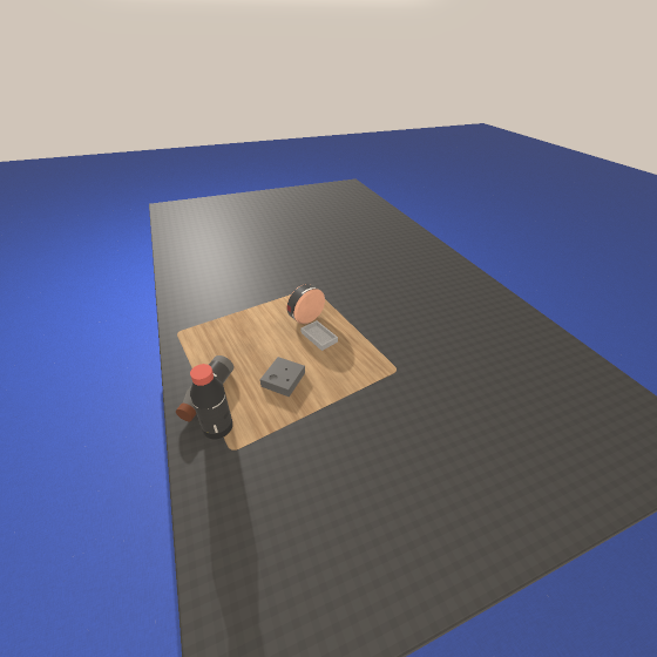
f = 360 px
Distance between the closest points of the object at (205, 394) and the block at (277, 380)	8.0 cm
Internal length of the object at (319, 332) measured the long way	6.5 cm
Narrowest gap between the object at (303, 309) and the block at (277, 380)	10.8 cm
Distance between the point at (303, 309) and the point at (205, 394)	30.9 cm
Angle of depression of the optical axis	40°
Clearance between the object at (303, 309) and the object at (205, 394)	24.8 cm
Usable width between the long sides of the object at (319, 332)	3.7 cm
